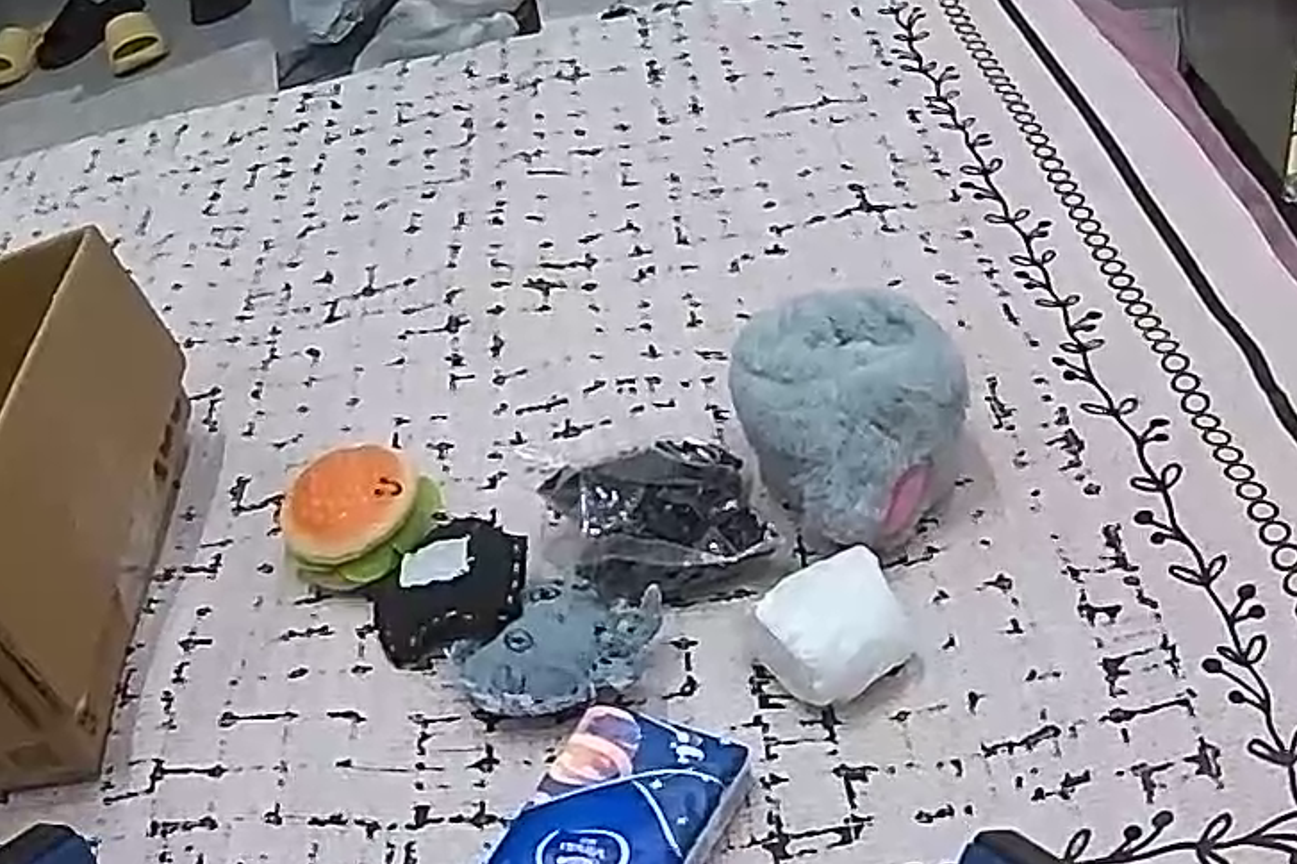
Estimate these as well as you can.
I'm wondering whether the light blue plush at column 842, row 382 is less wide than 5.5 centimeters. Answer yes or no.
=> no
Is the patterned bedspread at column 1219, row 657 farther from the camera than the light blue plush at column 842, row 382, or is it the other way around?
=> light blue plush
